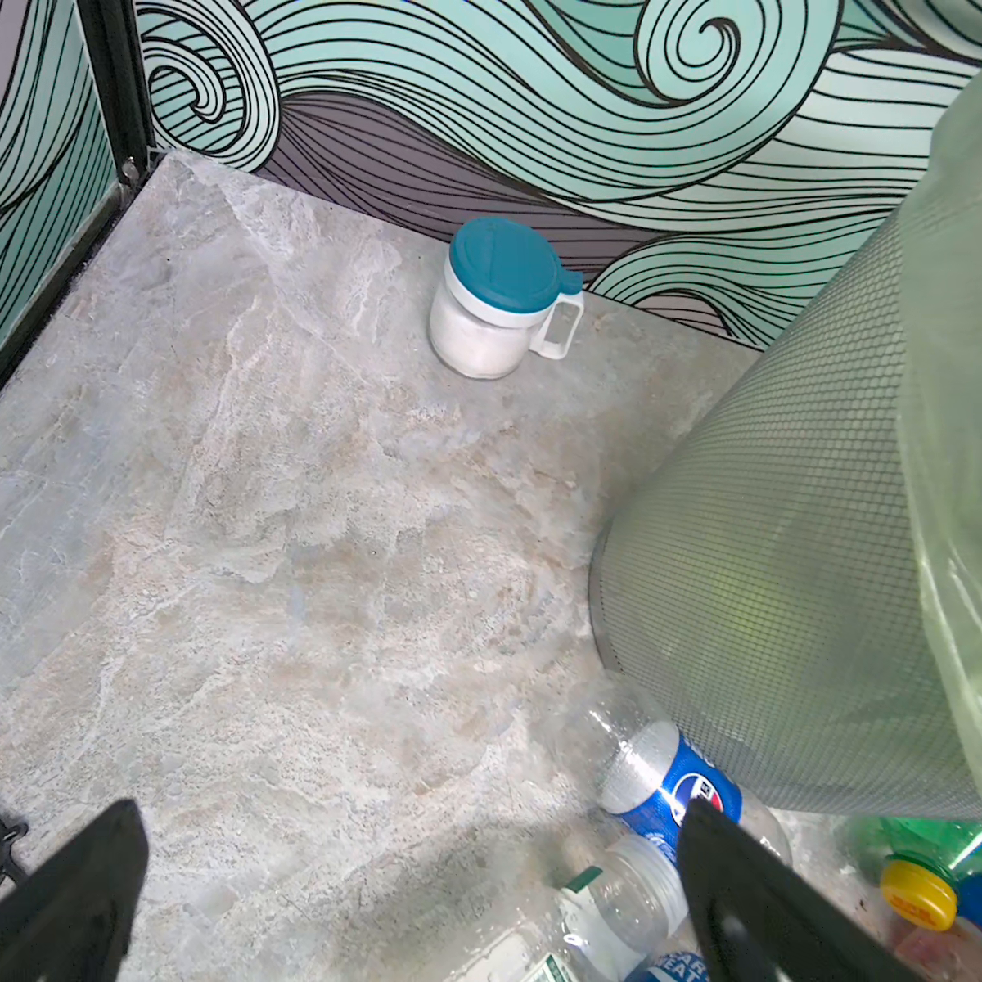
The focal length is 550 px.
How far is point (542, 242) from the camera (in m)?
0.405
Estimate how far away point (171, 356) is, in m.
0.390
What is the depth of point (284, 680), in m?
0.312
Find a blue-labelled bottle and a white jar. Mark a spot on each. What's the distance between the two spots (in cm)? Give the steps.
Blue-labelled bottle: at (622, 748), depth ≈ 28.3 cm
White jar: at (497, 301), depth ≈ 37.6 cm
Offset in the image plane ≈ 25.1 cm
Depth offset = 37.6 − 28.3 = 9.3 cm
Straight-line distance = √(offset in the image plane² + depth offset²) = √(25.1² + 9.3²) = 26.8 cm
